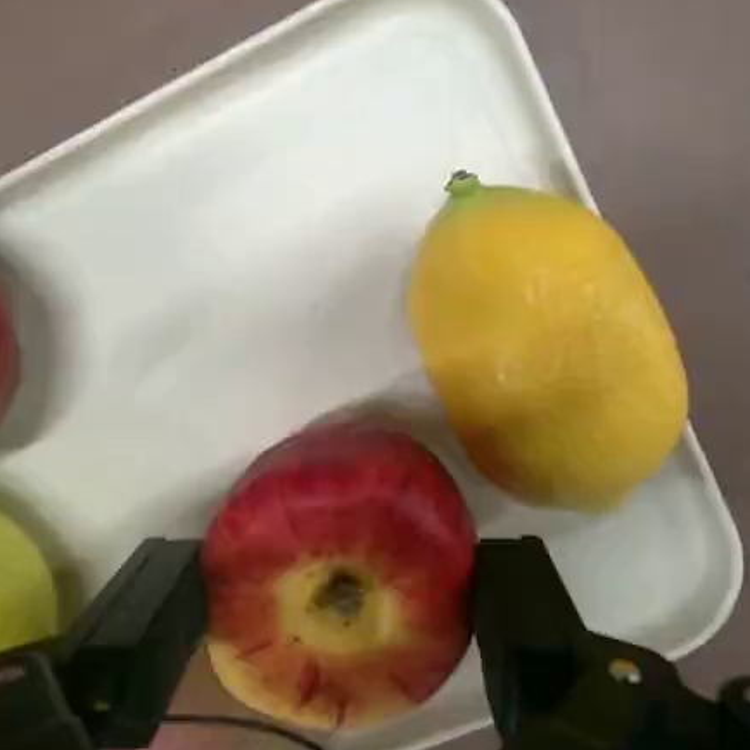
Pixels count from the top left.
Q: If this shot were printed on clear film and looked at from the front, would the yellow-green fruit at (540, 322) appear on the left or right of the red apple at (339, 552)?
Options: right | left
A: right
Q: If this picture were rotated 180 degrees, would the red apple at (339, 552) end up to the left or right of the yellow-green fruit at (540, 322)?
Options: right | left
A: right
